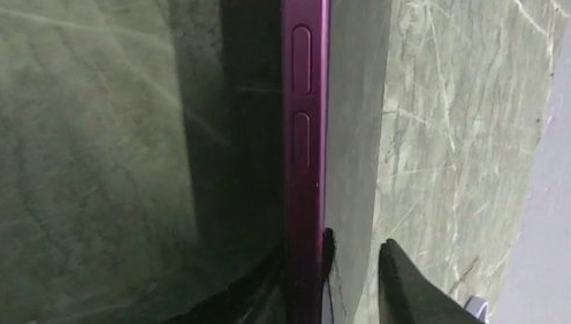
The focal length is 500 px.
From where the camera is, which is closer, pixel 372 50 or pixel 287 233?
pixel 287 233

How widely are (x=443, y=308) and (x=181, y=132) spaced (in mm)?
62

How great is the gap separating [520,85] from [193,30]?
0.27 meters

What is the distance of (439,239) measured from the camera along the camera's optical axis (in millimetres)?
265

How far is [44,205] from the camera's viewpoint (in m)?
0.09

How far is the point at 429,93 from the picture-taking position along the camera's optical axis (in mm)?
197

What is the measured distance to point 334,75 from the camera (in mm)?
96

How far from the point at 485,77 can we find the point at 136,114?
0.658ft

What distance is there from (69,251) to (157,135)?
0.085ft

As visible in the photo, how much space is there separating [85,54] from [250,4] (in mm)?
37

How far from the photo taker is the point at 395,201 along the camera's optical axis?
201 mm

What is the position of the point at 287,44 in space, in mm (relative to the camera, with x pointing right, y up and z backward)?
(1, 21, -90)

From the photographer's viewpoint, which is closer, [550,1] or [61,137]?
[61,137]

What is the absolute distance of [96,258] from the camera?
98mm

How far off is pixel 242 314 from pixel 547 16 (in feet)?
1.02

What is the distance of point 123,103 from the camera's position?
0.09 metres

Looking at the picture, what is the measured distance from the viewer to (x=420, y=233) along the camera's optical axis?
0.24 metres

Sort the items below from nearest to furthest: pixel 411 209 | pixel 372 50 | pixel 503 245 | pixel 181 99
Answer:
pixel 181 99 → pixel 372 50 → pixel 411 209 → pixel 503 245

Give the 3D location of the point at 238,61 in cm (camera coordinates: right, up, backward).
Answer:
(-1.0, 2.2, -11.1)

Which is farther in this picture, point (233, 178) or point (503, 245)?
point (503, 245)

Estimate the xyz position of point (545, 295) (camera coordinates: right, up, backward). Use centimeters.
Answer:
(26.0, -13.4, -46.1)

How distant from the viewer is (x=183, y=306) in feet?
0.39

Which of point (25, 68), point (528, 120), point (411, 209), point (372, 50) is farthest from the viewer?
point (528, 120)
